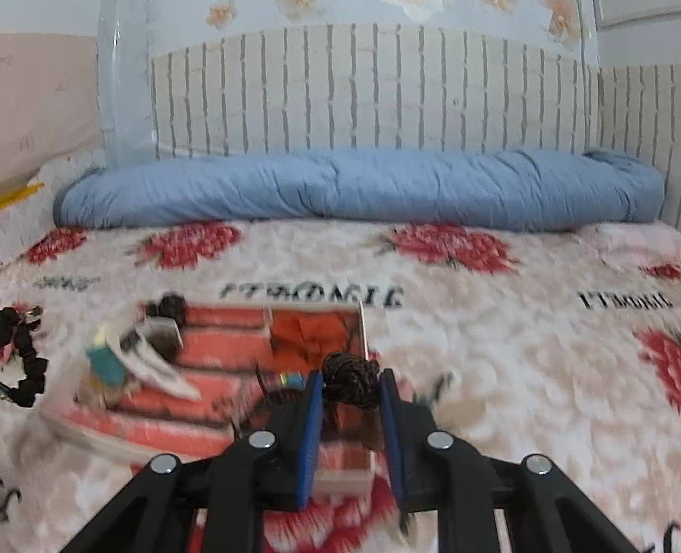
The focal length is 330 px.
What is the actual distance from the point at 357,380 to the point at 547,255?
2.201 feet

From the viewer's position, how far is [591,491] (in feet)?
0.55

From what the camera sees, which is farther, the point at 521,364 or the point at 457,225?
the point at 457,225

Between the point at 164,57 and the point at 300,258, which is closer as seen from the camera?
the point at 300,258

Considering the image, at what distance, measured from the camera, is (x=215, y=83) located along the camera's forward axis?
3.372 feet

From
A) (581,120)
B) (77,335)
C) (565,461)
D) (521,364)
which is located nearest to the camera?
(565,461)

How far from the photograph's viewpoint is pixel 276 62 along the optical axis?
989 mm

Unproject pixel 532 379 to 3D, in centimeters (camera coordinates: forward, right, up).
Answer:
(29.9, 20.8, -11.0)

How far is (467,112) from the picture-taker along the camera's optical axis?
1.02 meters

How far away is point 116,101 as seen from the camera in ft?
3.34

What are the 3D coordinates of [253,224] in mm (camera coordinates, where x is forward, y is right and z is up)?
(792, -217, 129)

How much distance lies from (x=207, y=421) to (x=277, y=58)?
117.5 centimetres

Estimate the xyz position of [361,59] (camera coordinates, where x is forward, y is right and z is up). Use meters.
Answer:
(0.973, 0.067, 0.765)

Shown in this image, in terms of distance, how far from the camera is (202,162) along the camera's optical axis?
907 mm

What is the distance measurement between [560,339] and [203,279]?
558 millimetres

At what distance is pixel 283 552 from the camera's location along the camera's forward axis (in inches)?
6.46

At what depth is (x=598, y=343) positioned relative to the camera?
13.39 inches

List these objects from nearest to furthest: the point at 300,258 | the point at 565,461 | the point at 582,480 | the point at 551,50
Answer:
the point at 582,480, the point at 565,461, the point at 300,258, the point at 551,50

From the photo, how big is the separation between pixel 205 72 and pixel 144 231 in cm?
69.5

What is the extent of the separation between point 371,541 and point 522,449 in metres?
0.15

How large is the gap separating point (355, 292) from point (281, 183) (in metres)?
0.42

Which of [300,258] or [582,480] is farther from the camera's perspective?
[300,258]

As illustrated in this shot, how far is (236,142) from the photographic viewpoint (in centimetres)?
113.4
